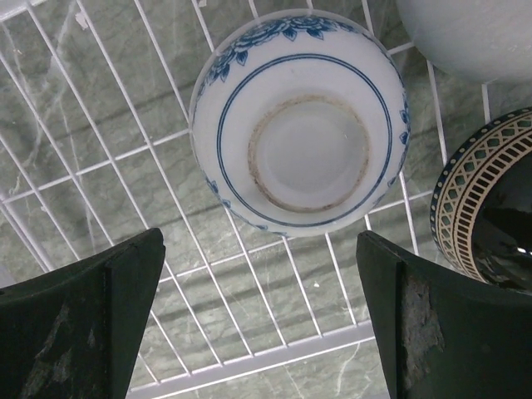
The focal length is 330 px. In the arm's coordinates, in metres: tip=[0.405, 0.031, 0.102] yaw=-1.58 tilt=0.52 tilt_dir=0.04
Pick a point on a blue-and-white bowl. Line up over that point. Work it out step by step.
Blue-and-white bowl: at (303, 125)
Where the gripper would land: (266, 227)
Offset right in the picture ≈ 0.016 m
Offset up in the picture ≈ 0.048 m
Picture right, in the arm's axes = (cos(yaw), sin(yaw)) = (cos(-1.58), sin(-1.58)) = (-0.009, -1.000)
Picture up, in the arm's axes = (-sin(yaw), cos(yaw)) = (1.000, -0.009)
Move = offset right × picture right + offset up × picture up = 0.016 × (-0.009, -1.000) + 0.048 × (1.000, -0.009) = (0.048, -0.016) m
New position = tip + move = (0.405, 0.031) + (0.048, -0.016) = (0.453, 0.015) m
Length of the move = √(0.048² + (-0.016)²) = 0.051 m
Lined up to begin with (within 0.02 m)? 0.051 ≥ 0.02, so no
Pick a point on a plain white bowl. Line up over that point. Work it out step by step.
Plain white bowl: at (474, 34)
Where the gripper would land: (266, 227)
Offset right in the picture ≈ 0.086 m
Offset up in the picture ≈ 0.084 m
Picture right, in the arm's axes = (cos(yaw), sin(yaw)) = (cos(-1.58), sin(-1.58)) = (-0.009, -1.000)
Picture up, in the arm's axes = (-sin(yaw), cos(yaw)) = (1.000, -0.009)
Move = offset right × picture right + offset up × picture up = 0.086 × (-0.009, -1.000) + 0.084 × (1.000, -0.009) = (0.083, -0.087) m
New position = tip + move = (0.405, 0.031) + (0.083, -0.087) = (0.488, -0.056) m
Length of the move = √(0.083² + (-0.087)²) = 0.120 m
Lined up to begin with (within 0.02 m)? 0.120 ≥ 0.02, so no
